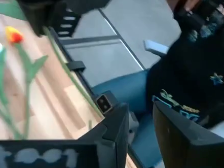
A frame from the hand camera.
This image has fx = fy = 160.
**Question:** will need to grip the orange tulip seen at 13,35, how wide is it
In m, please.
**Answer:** 0.034 meters.

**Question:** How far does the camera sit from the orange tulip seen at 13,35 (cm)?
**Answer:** 41.3 centimeters.

